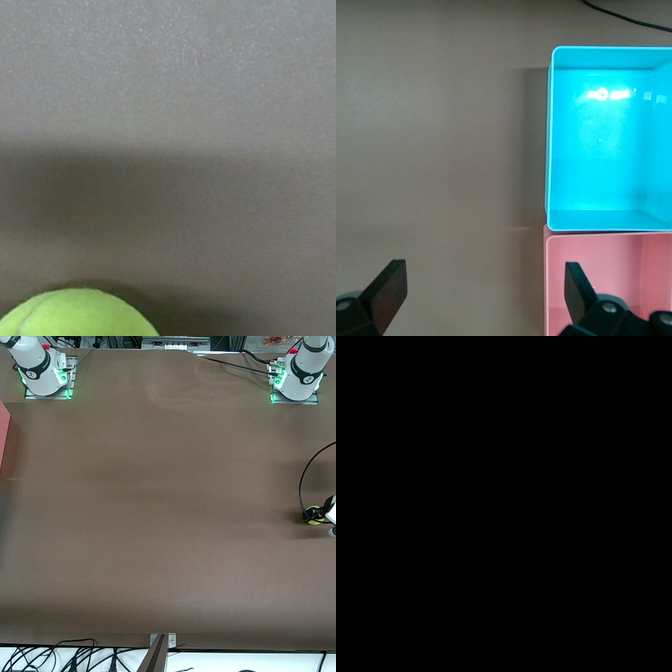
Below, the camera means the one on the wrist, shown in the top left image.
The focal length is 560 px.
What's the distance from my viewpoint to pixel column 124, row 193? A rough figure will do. 20 cm
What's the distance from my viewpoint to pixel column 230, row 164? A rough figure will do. 20 cm
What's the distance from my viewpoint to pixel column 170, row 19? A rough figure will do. 19 cm
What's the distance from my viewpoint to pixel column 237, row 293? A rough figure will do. 21 cm
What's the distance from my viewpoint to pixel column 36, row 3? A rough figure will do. 19 cm
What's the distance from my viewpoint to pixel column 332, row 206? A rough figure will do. 21 cm
